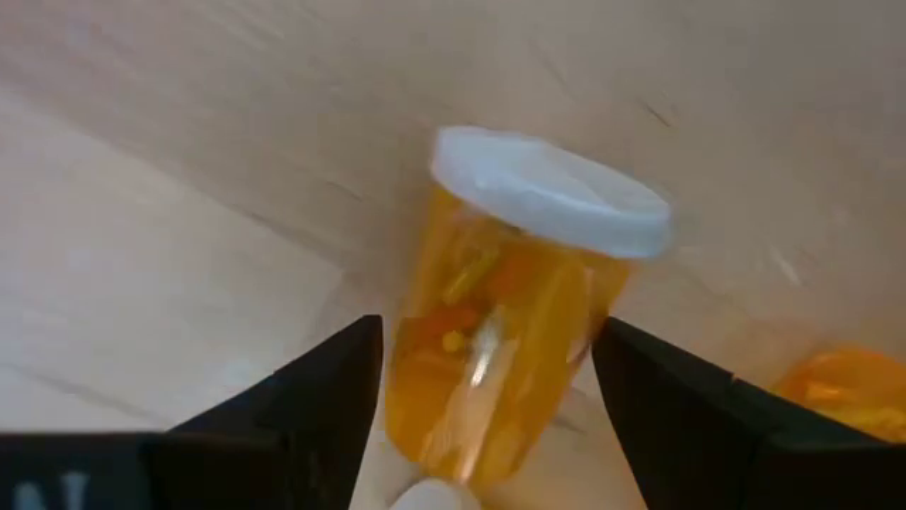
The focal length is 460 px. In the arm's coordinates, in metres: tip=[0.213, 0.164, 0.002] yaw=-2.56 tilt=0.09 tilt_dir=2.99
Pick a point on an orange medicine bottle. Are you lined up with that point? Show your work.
Orange medicine bottle: pixel (501, 319)
Where the gripper would land: (496, 332)
Gap right in the image ~ -0.001 m
Gap up in the image ~ 0.008 m
Image right, in the arm's axes = (cos(yaw), sin(yaw)) = (cos(-2.56), sin(-2.56)) = (-0.836, -0.549)
Image up, in the arm's axes = (-sin(yaw), cos(yaw)) = (0.549, -0.836)
Move = gap right * image right + gap up * image up = -0.001 * (-0.836, -0.549) + 0.008 * (0.549, -0.836) = (0.005, -0.006) m
Goal = tip + move = (0.213, 0.164) + (0.005, -0.006) = (0.218, 0.158) m
Length of the move = sqrt(0.005**2 + (-0.006)**2) = 0.008 m
Lined up (within 0.02 m)? 0.008 < 0.02, so yes
